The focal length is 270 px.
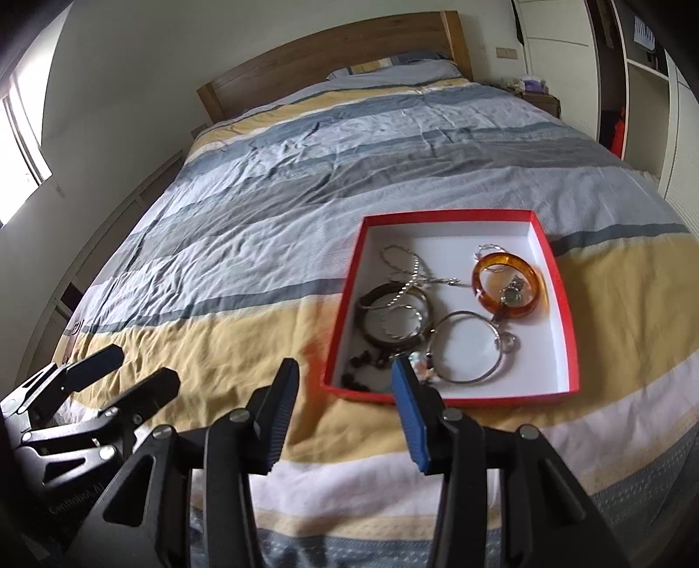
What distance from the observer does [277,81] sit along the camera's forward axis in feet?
4.33

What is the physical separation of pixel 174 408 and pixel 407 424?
0.925 ft

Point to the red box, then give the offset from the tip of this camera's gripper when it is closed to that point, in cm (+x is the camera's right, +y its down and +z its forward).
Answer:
(563, 306), offset (18.5, -2.6, 4.4)

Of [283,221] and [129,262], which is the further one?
[129,262]

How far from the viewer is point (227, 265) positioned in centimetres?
40.3

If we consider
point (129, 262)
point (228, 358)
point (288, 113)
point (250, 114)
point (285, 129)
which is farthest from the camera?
point (250, 114)

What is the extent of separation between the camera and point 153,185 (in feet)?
4.94

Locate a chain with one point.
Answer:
(415, 271)

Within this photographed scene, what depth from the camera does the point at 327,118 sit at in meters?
0.91

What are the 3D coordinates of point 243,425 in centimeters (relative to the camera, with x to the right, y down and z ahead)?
(-3.1, 4.0, 7.1)

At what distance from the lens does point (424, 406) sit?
8.3 centimetres

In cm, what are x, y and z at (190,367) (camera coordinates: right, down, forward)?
(-19.1, 9.0, 28.3)

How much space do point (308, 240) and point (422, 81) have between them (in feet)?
4.33

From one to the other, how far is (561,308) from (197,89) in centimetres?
228.1

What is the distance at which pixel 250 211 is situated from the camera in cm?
50.3

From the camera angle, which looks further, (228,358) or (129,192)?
(129,192)

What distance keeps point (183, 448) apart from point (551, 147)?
0.68 meters

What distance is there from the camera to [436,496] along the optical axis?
0.14 metres

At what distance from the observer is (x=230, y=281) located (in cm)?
37.5
